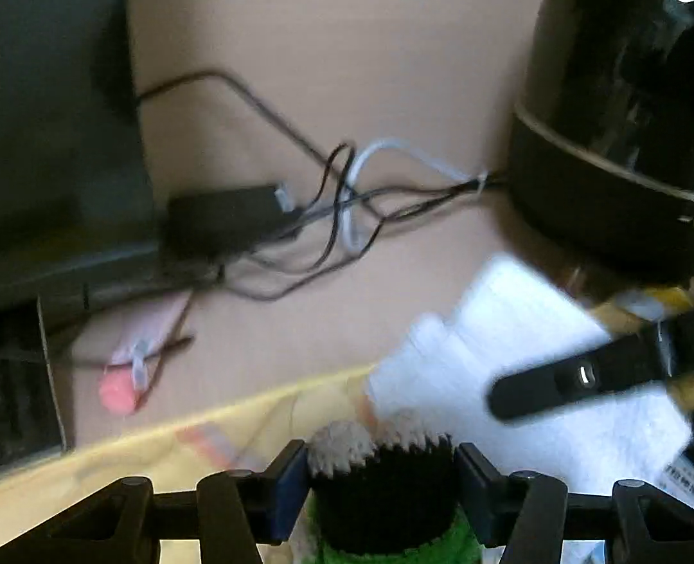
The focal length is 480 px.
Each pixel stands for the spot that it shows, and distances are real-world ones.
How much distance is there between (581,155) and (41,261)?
35.5 cm

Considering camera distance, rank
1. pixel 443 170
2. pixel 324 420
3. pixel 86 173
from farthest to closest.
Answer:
pixel 443 170, pixel 324 420, pixel 86 173

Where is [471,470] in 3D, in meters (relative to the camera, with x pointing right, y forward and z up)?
(0.031, 0.113, -0.047)

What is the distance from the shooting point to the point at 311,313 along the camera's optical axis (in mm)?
375

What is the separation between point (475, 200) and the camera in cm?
52.1

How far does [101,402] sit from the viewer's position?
29.8 cm

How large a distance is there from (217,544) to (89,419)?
0.888 feet

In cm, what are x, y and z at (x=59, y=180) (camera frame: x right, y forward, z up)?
(-15.9, 22.9, 6.0)

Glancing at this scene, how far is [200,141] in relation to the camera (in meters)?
0.403

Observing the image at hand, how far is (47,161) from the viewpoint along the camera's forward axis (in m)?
0.221

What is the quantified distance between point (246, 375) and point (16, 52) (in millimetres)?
254

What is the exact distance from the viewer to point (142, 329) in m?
0.326

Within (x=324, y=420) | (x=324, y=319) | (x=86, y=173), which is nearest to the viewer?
(x=86, y=173)

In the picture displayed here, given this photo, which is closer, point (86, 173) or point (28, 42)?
point (28, 42)

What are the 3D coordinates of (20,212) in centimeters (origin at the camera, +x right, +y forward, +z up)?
(-18.6, 22.7, 4.4)

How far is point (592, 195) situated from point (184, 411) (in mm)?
319

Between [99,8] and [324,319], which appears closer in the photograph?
[99,8]

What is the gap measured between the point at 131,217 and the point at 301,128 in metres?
0.219

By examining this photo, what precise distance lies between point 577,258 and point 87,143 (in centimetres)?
34.9

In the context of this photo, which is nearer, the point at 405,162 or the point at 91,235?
the point at 91,235

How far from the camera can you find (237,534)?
7.3 cm

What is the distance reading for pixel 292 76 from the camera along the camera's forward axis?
39.7cm

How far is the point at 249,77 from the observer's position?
1.258ft
